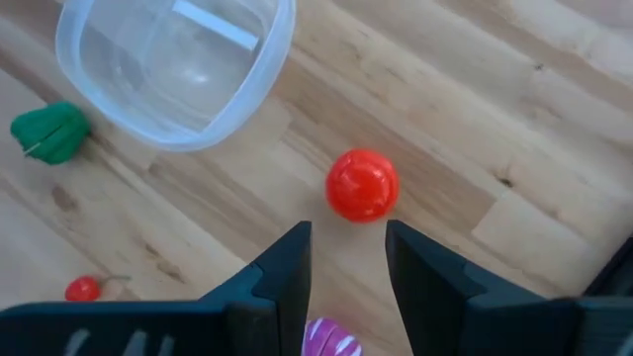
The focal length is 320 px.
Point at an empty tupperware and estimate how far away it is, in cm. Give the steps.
Location: (174, 60)
Edges: (64, 75), (277, 75)
Span in pixels = 277 - 64 = 213 px
Physical span: about 18.2 cm
Depth = focal length * physical span / span in pixels = 320 * 18.2 / 213 = 27.3 cm
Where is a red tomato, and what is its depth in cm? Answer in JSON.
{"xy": [361, 185], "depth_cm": 22.3}
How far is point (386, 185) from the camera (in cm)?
22.2
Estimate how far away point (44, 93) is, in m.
0.312
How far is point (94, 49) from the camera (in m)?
0.295
